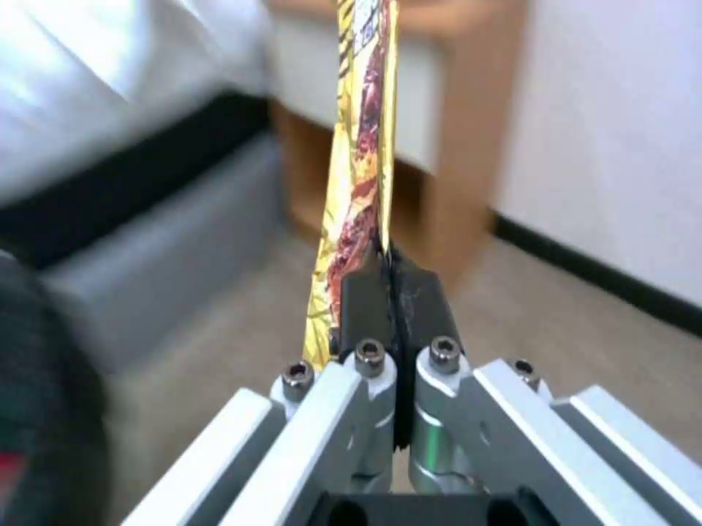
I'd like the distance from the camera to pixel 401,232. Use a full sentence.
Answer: Pixel 401,232 lies at roughly 31.9 in from the camera.
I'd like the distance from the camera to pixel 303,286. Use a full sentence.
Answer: Pixel 303,286 lies at roughly 32.6 in from the camera.
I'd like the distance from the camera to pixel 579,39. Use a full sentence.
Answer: Pixel 579,39 lies at roughly 25.0 in from the camera.
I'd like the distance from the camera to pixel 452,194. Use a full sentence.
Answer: Pixel 452,194 lies at roughly 26.3 in from the camera.
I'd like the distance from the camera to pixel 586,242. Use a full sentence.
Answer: Pixel 586,242 lies at roughly 29.8 in from the camera.
